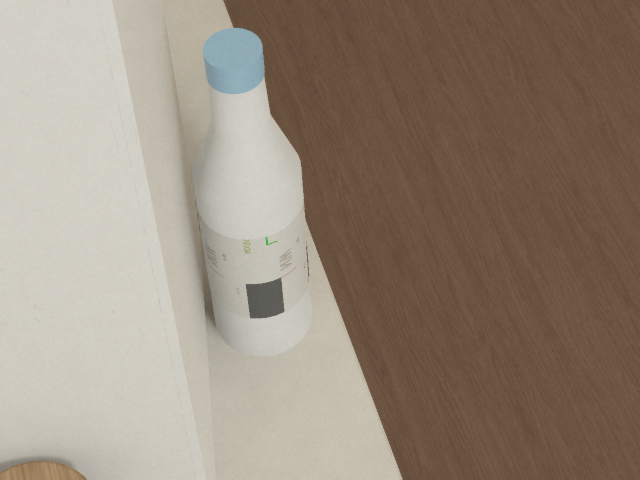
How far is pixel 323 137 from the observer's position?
203.0 cm

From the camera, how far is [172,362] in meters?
0.690

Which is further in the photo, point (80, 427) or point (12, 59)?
point (80, 427)

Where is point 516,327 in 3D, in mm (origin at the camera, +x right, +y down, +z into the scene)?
(237, 106, 1828)

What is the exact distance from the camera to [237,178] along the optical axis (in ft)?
2.628

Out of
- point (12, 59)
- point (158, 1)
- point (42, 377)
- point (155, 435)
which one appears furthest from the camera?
point (158, 1)

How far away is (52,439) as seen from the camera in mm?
724

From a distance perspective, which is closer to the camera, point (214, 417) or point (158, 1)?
point (158, 1)

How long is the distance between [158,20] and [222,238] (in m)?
0.132

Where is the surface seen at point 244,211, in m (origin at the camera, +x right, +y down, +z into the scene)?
(-0.040, -0.015, 0.812)

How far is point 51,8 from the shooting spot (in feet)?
1.678

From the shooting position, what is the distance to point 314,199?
6.444 ft

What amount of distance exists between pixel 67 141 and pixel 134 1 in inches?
3.31

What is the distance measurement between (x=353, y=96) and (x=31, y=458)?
4.546 feet

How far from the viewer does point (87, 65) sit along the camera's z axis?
53.4 centimetres

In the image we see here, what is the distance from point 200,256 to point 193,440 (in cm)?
23.2

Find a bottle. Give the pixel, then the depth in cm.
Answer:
(250, 205), 81.0 cm

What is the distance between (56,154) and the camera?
0.568 meters
